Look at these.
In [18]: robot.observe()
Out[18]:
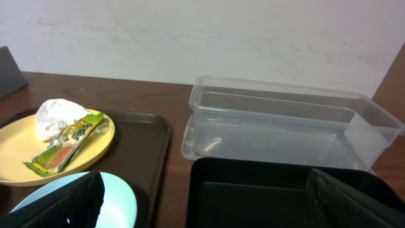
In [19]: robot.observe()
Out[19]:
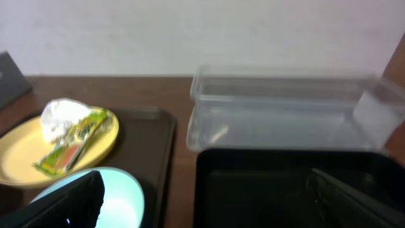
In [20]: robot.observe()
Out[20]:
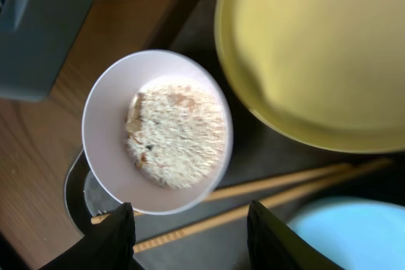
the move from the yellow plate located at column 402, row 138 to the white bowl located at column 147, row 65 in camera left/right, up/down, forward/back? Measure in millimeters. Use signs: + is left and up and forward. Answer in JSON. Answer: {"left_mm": 170, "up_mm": 55, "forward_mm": 31}
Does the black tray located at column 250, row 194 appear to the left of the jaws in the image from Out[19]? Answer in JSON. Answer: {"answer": false}
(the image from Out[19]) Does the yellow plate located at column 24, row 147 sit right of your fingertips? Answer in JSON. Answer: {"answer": false}
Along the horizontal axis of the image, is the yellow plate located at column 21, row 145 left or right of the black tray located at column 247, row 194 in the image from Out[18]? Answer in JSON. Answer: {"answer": "left"}
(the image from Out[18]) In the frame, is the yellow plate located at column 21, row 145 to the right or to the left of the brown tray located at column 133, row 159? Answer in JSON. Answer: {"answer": "left"}
